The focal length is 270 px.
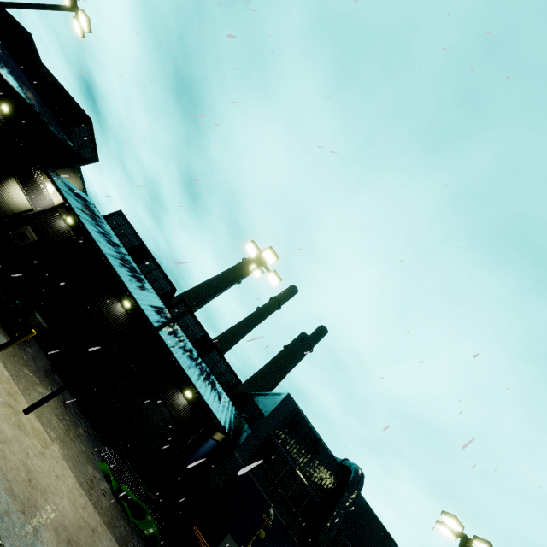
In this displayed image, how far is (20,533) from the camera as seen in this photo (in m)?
4.80

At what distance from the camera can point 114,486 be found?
11.8 meters

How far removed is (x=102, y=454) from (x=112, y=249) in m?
14.4

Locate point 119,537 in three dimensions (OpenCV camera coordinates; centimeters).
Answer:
(-524, 895, 928)

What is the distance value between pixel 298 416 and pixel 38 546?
16.3 meters

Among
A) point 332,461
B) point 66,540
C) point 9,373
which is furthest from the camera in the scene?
point 332,461

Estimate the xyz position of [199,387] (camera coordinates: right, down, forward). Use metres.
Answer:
(-5.15, 7.95, 19.06)

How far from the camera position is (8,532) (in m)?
4.59

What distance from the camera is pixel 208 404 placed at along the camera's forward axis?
1839 centimetres

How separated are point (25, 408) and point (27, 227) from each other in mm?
21569

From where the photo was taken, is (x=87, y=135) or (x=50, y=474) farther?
(x=87, y=135)

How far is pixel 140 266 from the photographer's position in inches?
1136

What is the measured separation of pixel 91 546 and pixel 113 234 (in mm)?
23641

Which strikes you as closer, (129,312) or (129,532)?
(129,532)

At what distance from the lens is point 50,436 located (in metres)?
9.23

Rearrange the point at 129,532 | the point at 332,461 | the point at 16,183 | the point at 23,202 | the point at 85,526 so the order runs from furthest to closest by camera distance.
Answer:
the point at 23,202 > the point at 16,183 > the point at 332,461 > the point at 129,532 > the point at 85,526

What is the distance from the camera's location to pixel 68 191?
839 inches

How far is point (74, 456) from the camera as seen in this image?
1010 cm

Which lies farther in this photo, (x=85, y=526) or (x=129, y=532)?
(x=129, y=532)

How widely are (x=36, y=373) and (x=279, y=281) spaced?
37.8 ft

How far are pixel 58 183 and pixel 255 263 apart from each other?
57.0 feet

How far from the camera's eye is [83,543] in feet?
21.5

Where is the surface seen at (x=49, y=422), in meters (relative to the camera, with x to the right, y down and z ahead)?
(-8.11, 5.41, 9.93)
